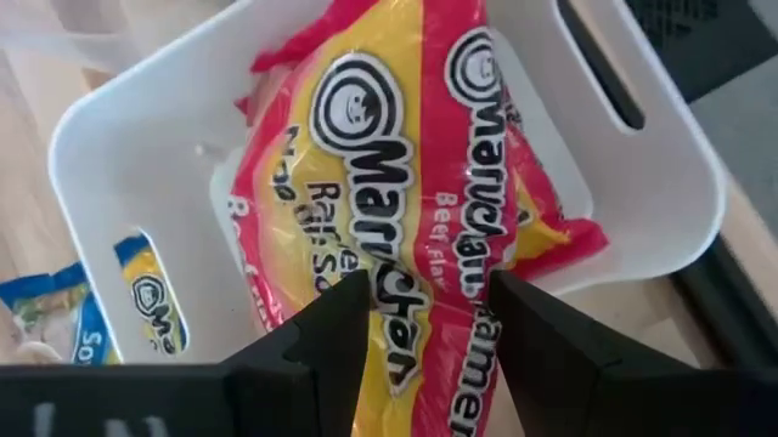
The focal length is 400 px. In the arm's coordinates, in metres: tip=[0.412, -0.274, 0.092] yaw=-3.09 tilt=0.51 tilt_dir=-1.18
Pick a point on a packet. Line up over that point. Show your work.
Packet: pixel (373, 192)
Spot straight below the gripper: (430, 289)
Offset right in the picture ≈ -0.014 m
Offset up in the picture ≈ 0.025 m
Picture right, in the arm's axes = (cos(yaw), sin(yaw)) = (cos(-3.09), sin(-3.09)) = (-0.999, -0.052)
Picture up, in the arm's axes = (-sin(yaw), cos(yaw)) = (0.052, -0.999)
Move = offset right × picture right + offset up × picture up = -0.014 × (-0.999, -0.052) + 0.025 × (0.052, -0.999) = (0.015, -0.024) m
New position = tip + move = (0.412, -0.274) + (0.015, -0.024) = (0.427, -0.298) m
Length of the move = √(0.015² + (-0.024)²) = 0.028 m
Lined up before moving (within 0.02 m)? 0.028 ≥ 0.02, so no
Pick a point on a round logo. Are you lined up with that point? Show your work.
Round logo: pixel (358, 101)
Spot straight below the gripper: (430, 289)
Offset right in the picture ≈ -0.018 m
Offset up in the picture ≈ 0.048 m
Picture right, in the arm's axes = (cos(yaw), sin(yaw)) = (cos(-3.09), sin(-3.09)) = (-0.999, -0.052)
Picture up, in the arm's axes = (-sin(yaw), cos(yaw)) = (0.052, -0.999)
Move = offset right × picture right + offset up × picture up = -0.018 × (-0.999, -0.052) + 0.048 × (0.052, -0.999) = (0.020, -0.047) m
New position = tip + move = (0.412, -0.274) + (0.020, -0.047) = (0.432, -0.321) m
Length of the move = √(0.020² + (-0.047)²) = 0.051 m
Lined up (within 0.02 m)? 0.051 ≥ 0.02, so no
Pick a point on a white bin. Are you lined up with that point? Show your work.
White bin: pixel (130, 168)
Spot straight below the gripper: (430, 289)
Offset right in the picture ≈ -0.139 m
Offset up in the picture ≈ 0.049 m
Picture right, in the arm's axes = (cos(yaw), sin(yaw)) = (cos(-3.09), sin(-3.09)) = (-0.999, -0.052)
Picture up, in the arm's axes = (-sin(yaw), cos(yaw)) = (0.052, -0.999)
Move = offset right × picture right + offset up × picture up = -0.139 × (-0.999, -0.052) + 0.049 × (0.052, -0.999) = (0.141, -0.042) m
New position = tip + move = (0.412, -0.274) + (0.141, -0.042) = (0.553, -0.316) m
Length of the move = √(0.141² + (-0.042)²) = 0.147 m
Lined up (within 0.02 m)? 0.147 ≥ 0.02, so no
